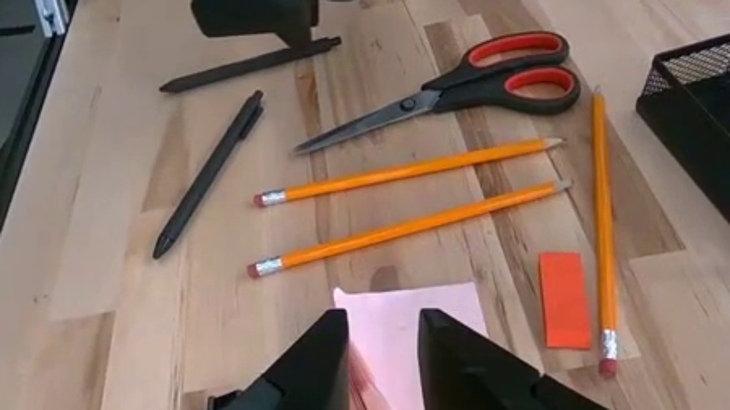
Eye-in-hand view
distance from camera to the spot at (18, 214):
0.35m
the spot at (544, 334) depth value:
0.25m
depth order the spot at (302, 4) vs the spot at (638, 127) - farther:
The spot at (638, 127)
